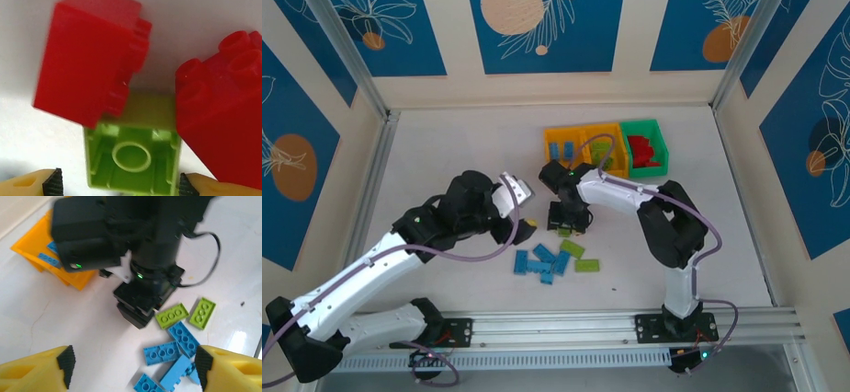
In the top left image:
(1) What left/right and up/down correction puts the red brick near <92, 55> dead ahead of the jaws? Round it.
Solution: 1 centimetre to the left, 5 centimetres up.
